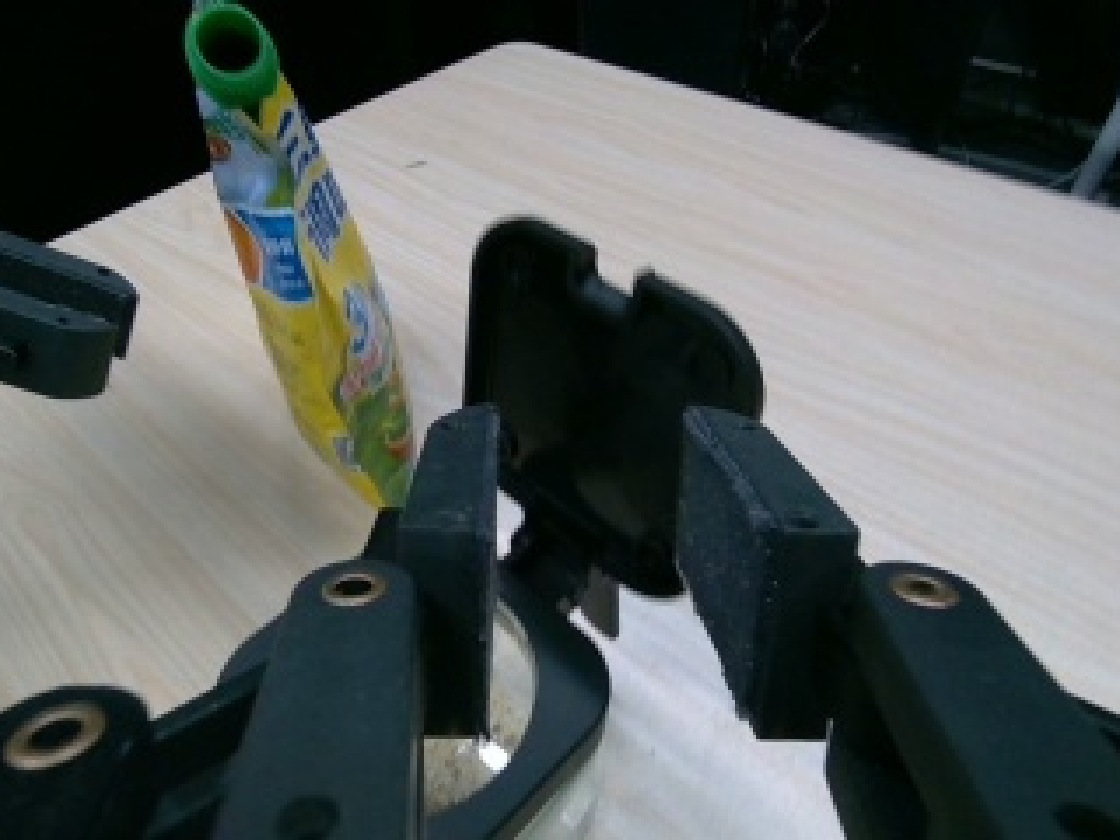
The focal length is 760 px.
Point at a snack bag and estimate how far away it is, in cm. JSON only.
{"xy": [292, 222], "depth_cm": 21.9}
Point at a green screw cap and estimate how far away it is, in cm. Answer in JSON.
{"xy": [229, 43], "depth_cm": 19.6}
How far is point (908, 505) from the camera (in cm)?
30.1
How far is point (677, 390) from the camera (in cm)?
13.6
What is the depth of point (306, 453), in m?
0.334
